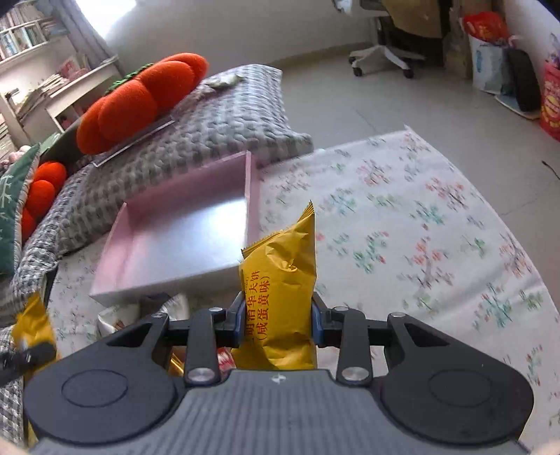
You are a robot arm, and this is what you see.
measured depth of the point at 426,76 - 1166 millimetres
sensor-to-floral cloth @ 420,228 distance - 257 millimetres
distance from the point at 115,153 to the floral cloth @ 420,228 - 608 millimetres
